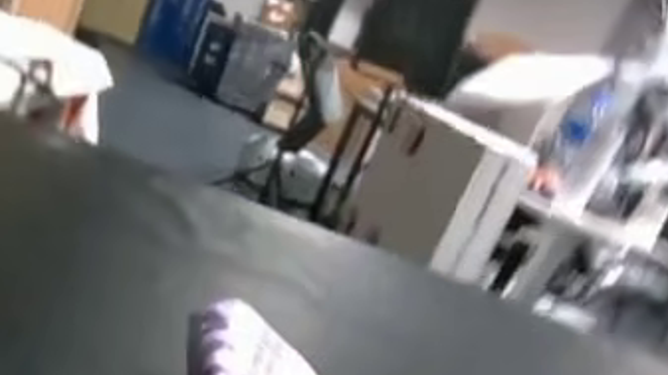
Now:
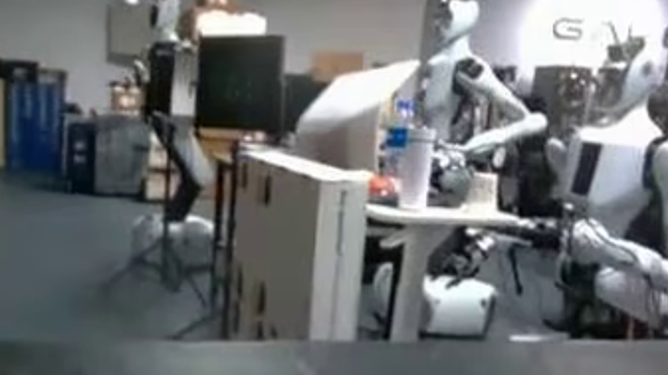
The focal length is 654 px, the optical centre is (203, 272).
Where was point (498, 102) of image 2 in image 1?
out of view
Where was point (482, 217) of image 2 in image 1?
[631, 242]
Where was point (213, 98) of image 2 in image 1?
[385, 32]
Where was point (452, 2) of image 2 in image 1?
out of view
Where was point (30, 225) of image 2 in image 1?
[145, 107]
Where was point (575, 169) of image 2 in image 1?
out of view
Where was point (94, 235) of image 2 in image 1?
[203, 137]
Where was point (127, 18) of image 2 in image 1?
out of view
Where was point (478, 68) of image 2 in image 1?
out of view
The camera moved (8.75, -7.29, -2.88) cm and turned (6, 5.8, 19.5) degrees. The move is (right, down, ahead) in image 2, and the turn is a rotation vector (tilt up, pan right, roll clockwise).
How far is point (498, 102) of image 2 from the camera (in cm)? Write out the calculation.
Match in image 1: out of view, so can't triangulate
Depth ≈ 272.4 cm
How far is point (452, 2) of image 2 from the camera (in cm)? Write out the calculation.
Match in image 1: out of view, so can't triangulate
Depth ≈ 279.1 cm
